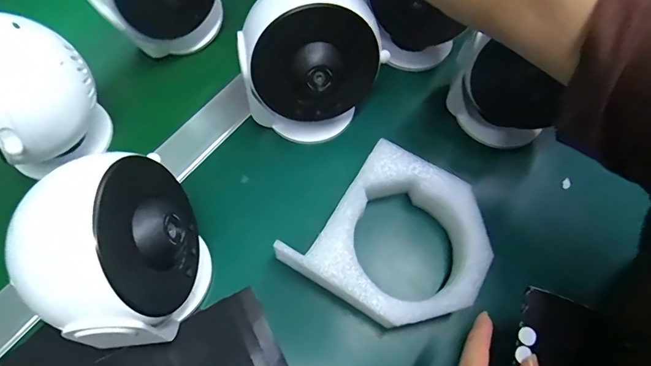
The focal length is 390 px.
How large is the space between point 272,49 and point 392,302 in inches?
7.74

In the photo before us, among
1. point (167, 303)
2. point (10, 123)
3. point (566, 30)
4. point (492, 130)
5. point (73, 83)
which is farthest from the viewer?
point (492, 130)

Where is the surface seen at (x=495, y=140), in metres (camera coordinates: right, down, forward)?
(0.159, -0.040, 0.370)

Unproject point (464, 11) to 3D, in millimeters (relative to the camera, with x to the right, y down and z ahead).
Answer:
(85, -106, 242)

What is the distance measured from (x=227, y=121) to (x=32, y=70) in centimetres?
17.8

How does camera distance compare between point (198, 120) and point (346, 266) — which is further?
point (198, 120)

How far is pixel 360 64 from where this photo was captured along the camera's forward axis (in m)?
0.302

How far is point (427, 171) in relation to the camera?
0.312 m

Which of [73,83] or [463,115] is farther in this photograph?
[463,115]

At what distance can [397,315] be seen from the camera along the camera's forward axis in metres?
0.268

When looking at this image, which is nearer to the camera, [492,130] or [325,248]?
[325,248]

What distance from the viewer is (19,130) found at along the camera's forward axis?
0.884 feet

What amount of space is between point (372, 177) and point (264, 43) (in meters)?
0.127

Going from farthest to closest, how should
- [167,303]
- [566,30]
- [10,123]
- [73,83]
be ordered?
[73,83] > [10,123] > [167,303] > [566,30]

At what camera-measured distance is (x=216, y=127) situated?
1.369 feet

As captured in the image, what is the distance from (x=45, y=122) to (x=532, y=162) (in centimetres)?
40.4

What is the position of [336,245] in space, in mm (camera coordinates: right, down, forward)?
(8, 45, 287)

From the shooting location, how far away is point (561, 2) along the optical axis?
0.645 feet

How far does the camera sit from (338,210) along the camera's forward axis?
297 mm

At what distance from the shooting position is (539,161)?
14.37 inches

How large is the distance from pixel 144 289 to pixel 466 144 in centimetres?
31.1

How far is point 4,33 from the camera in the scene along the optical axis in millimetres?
262

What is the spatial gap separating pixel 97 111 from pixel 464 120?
342 mm
